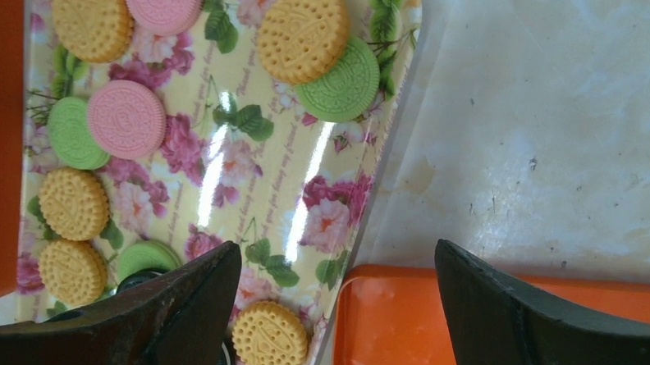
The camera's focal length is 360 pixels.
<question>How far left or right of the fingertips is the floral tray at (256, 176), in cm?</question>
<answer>Left: 4.9 cm</answer>
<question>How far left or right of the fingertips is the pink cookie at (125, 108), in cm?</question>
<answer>Left: 12.3 cm</answer>
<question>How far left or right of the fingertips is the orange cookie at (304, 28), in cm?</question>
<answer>Left: 1.6 cm</answer>
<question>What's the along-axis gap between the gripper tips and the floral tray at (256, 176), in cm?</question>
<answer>About 6.3 cm</answer>
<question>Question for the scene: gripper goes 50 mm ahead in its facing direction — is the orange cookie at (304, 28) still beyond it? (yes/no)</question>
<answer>Yes</answer>
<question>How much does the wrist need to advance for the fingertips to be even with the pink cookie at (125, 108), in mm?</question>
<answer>About 90 mm</answer>
